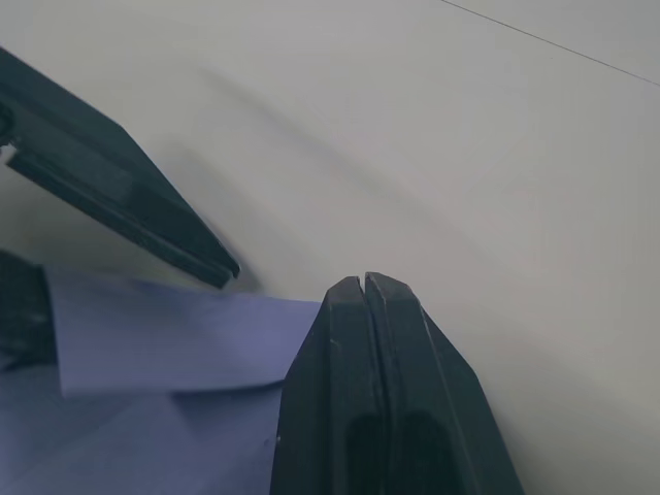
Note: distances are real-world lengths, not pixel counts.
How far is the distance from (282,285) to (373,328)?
55mm

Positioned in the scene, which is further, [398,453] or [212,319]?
[212,319]

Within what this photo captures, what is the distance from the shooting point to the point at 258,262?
127mm

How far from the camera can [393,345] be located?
66mm

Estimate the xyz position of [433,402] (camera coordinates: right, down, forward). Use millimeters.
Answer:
(15, 23, 59)

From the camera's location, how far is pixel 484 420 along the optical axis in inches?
2.41

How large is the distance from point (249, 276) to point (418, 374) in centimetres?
7.4

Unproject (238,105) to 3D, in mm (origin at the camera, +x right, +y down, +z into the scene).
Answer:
(-41, -62, 180)

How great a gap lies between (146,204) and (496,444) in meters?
0.09

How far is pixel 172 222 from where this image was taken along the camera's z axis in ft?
0.33

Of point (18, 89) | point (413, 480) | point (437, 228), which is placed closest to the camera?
point (413, 480)

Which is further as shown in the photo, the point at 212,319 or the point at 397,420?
the point at 212,319

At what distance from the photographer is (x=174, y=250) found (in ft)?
0.33

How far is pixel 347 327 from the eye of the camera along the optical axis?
69 millimetres

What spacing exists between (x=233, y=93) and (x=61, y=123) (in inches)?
4.21

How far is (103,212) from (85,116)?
0.02 meters

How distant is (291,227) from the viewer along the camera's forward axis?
0.14 m

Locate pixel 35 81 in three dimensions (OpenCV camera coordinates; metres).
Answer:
(-0.066, -0.037, 0.090)

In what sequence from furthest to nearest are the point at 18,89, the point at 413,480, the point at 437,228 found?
1. the point at 437,228
2. the point at 18,89
3. the point at 413,480

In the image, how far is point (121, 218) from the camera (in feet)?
0.32

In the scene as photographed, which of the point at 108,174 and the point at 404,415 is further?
the point at 108,174

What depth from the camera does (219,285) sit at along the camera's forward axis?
0.11 m
